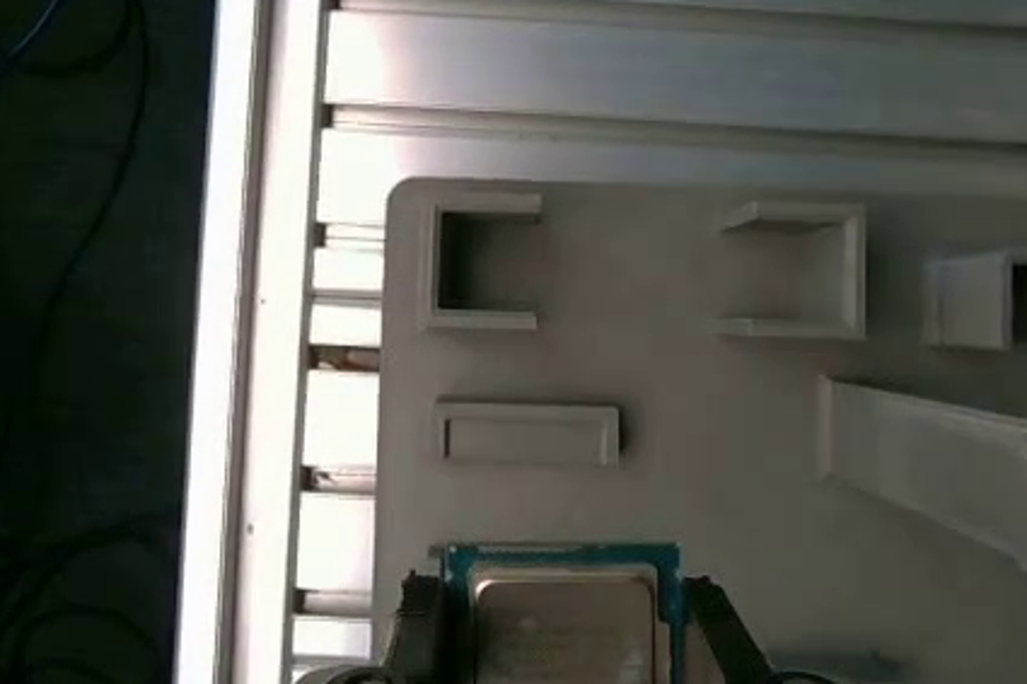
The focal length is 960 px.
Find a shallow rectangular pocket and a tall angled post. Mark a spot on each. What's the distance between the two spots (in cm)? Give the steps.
Shallow rectangular pocket: pixel (530, 433), depth: about 29.8 cm
Tall angled post: pixel (1013, 484), depth: about 18.7 cm
Difference in the image plane: about 9.2 cm
Depth difference = 29.8 - 18.7 = 11.1 cm
Distance = sqrt(difference in the image plane^2 + depth difference^2) = sqrt(9.2^2 + 11.1^2) = 14.4 cm
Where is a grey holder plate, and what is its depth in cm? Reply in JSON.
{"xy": [735, 387], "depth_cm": 30.9}
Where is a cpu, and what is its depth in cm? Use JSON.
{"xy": [564, 677], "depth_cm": 14.9}
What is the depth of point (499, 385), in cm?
30.7
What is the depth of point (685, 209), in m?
0.311
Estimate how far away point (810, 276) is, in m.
0.304
